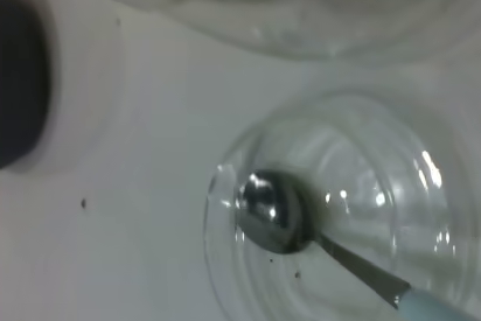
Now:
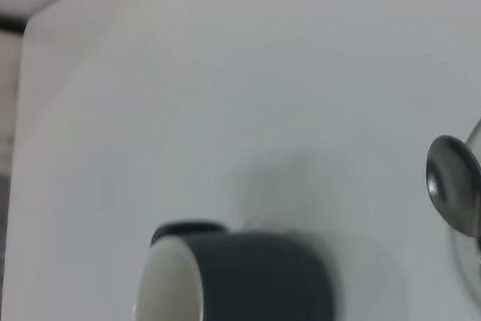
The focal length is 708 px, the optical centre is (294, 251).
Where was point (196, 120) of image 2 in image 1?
out of view
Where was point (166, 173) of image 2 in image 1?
out of view
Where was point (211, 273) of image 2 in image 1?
out of view
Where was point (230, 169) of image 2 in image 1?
out of view
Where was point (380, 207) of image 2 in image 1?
out of view
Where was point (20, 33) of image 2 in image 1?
out of view
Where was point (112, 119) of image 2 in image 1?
out of view
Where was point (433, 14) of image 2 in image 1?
out of view
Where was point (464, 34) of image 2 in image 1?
out of view
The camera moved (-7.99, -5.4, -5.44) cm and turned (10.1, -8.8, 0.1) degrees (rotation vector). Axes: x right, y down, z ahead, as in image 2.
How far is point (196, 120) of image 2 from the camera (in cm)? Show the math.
In image 1: out of view, so can't triangulate
Depth by eye ≈ 53.5 cm
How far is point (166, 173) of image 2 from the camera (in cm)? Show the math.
In image 1: out of view, so can't triangulate
Depth by eye ≈ 56.8 cm
